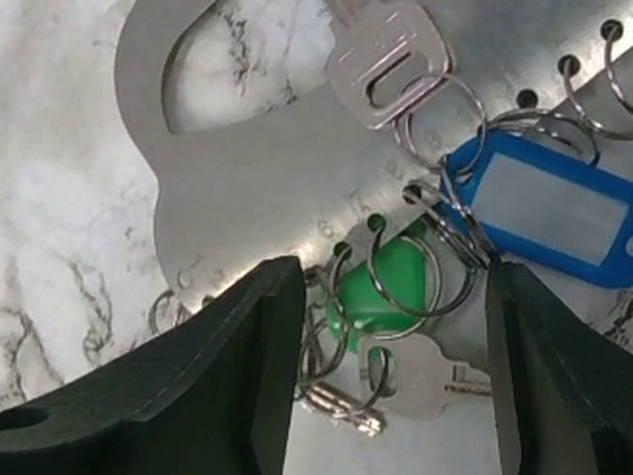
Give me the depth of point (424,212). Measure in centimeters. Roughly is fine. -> Approximately 16 centimeters.
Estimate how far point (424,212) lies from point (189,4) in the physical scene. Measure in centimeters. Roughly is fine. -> approx 7 centimeters
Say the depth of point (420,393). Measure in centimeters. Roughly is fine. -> I'd estimate 17 centimeters.
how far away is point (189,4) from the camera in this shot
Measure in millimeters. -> I'd say 174 millimeters.
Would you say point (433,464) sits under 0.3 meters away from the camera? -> yes
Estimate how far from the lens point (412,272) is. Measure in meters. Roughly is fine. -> 0.16 meters or so.
